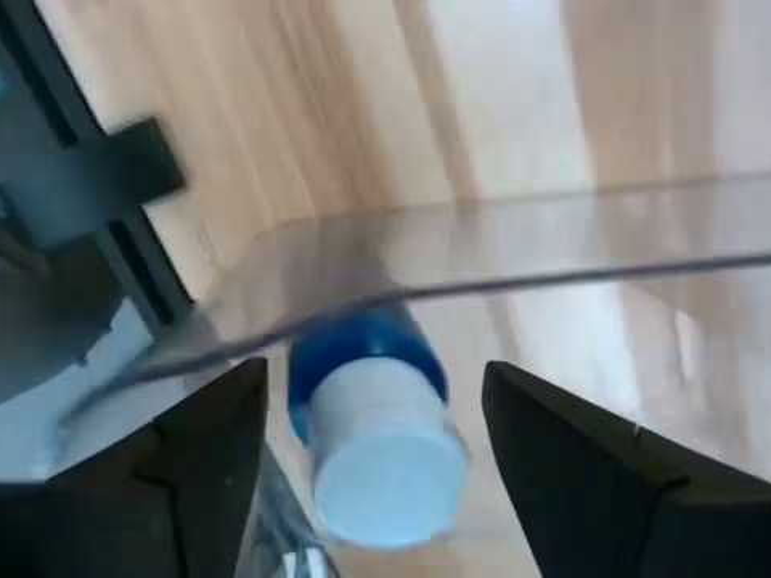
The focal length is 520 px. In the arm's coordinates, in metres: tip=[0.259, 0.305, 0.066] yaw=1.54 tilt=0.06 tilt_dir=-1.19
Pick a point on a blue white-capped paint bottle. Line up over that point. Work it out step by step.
Blue white-capped paint bottle: pixel (367, 442)
Spot straight below the gripper: (377, 379)
Error right in the image ≈ -0.003 m
Error up in the image ≈ 0.008 m (measured in the arm's xy plane; from this camera angle, the point appears below the landing spot)
Image right, in the arm's axes = (cos(yaw), sin(yaw)) = (cos(1.54), sin(1.54)) = (0.031, 1.000)
Image up, in the arm's axes = (-sin(yaw), cos(yaw)) = (-1.000, 0.031)
Move = error right × image right + error up × image up = -0.003 × (0.031, 1.000) + 0.008 × (-1.000, 0.031) = (-0.008, -0.003) m
Target = tip + move = (0.259, 0.305) + (-0.008, -0.003) = (0.251, 0.302) m
Distance to move = √((-0.008)² + (-0.003)²) = 0.009 m
Lined up to begin with (within 0.02 m)? 0.009 < 0.02, so yes
